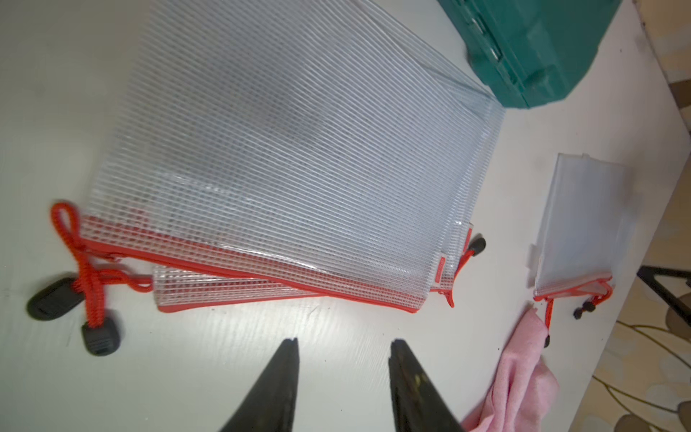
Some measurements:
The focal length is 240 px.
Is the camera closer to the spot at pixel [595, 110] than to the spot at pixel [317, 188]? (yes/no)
no
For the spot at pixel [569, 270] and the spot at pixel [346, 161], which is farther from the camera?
the spot at pixel [569, 270]
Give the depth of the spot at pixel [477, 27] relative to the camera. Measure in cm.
16.3 centimetres
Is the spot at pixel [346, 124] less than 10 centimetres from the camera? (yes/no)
no
